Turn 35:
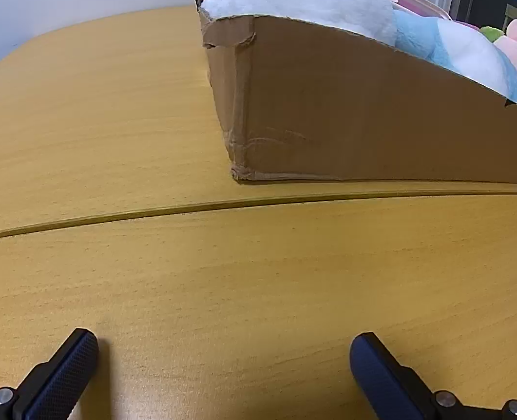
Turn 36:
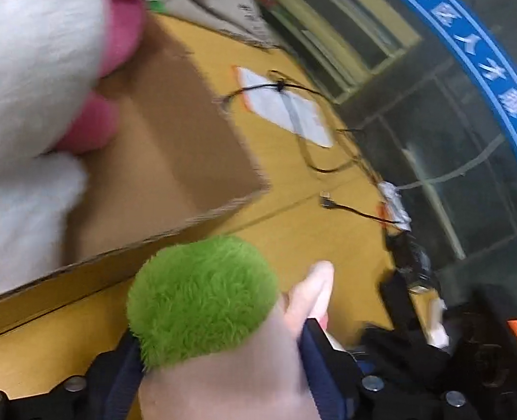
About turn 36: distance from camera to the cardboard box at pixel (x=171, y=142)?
around 9.1 in
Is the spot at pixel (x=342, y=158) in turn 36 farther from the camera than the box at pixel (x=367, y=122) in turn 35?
yep
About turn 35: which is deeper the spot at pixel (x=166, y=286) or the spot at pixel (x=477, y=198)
the spot at pixel (x=477, y=198)
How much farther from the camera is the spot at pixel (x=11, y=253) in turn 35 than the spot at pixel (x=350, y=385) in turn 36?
1.8 in
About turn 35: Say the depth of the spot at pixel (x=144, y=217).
around 5.7 in
